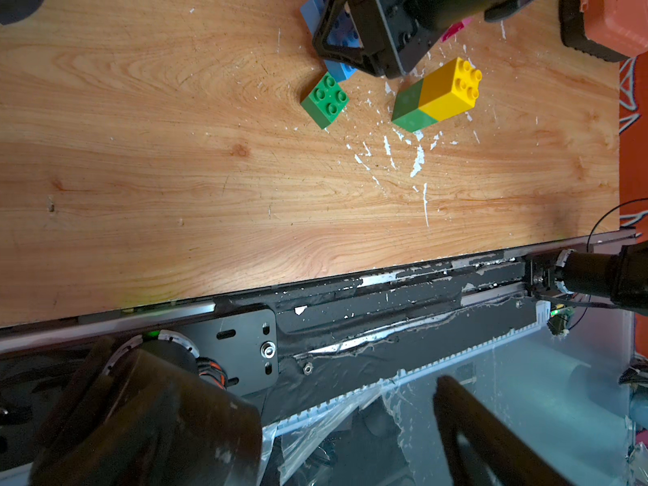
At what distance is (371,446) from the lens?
313 millimetres

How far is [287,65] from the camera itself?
0.246 metres

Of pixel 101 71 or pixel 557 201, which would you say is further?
pixel 557 201

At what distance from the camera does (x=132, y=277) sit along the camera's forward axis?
19.7cm

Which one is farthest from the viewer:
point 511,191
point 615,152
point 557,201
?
point 615,152

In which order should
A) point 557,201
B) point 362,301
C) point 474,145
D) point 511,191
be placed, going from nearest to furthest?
point 362,301
point 474,145
point 511,191
point 557,201

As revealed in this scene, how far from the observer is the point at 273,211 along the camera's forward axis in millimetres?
247

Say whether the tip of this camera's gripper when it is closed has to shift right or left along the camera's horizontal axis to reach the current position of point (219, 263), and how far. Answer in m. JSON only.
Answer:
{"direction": "left", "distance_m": 0.082}

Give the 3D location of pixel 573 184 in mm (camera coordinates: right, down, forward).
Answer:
(424, -94, 497)

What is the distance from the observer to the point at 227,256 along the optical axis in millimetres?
229

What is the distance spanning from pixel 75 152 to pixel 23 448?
0.189 metres

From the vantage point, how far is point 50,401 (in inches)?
6.93

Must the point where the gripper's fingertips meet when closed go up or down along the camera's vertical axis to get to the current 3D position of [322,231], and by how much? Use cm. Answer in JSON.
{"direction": "up", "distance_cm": 5.9}

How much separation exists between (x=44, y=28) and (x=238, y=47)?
0.430ft

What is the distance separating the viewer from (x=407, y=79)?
1.034ft

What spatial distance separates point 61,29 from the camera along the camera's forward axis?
0.554 feet

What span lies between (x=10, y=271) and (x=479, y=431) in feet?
0.864

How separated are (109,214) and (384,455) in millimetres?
359

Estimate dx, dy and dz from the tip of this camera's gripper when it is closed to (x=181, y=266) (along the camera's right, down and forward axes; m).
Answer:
(-0.109, -0.030, 0.116)

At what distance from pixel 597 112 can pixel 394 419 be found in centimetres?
61.6

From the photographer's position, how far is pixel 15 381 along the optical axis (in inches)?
6.39

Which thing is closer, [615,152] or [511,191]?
[511,191]

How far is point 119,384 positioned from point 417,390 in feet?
1.018

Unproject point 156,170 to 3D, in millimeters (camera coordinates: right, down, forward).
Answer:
(-131, -53, 200)

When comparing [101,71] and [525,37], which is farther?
[525,37]

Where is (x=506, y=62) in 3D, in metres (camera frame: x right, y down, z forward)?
(0.254, -0.238, 0.396)

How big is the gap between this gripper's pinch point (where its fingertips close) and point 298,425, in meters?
0.210
